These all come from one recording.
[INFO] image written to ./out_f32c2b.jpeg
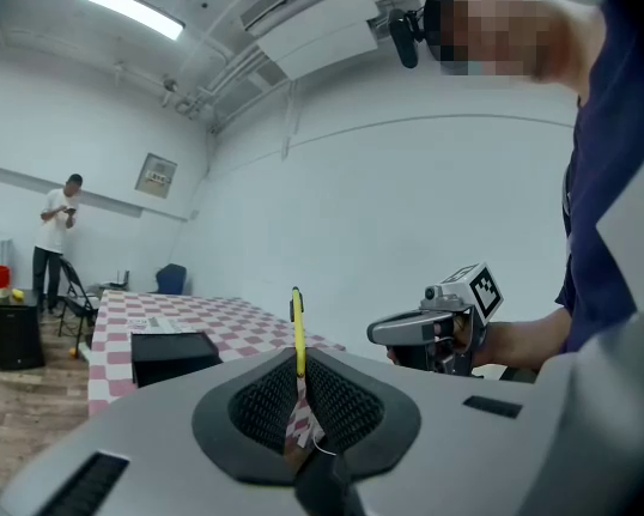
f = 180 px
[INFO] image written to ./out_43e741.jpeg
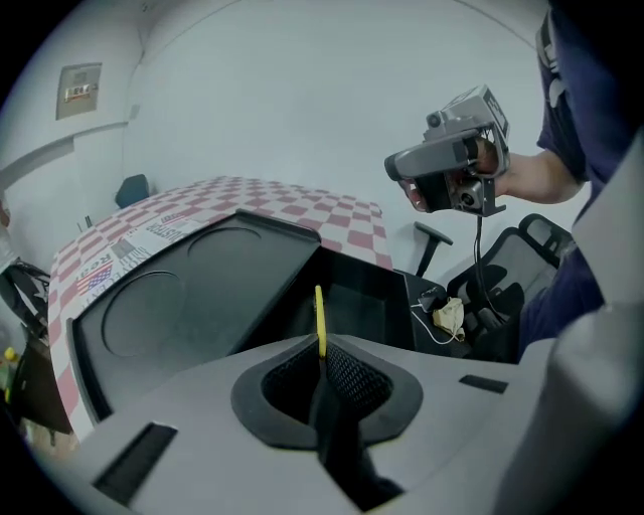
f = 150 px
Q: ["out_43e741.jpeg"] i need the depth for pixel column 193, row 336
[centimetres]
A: 7.4 cm
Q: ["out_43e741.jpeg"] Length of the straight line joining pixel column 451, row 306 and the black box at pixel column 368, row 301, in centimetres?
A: 59.0 cm
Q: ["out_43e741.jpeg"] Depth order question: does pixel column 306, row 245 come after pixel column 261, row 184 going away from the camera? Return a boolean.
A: false
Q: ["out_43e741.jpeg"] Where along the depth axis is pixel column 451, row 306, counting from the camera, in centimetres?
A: 51.2 cm
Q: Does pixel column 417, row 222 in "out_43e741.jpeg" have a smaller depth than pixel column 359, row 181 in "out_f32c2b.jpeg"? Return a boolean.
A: true
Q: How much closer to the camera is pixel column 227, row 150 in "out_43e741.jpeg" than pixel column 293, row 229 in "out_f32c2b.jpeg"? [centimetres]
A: 50.3 cm
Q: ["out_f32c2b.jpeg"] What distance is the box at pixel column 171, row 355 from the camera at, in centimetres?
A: 35.4 cm
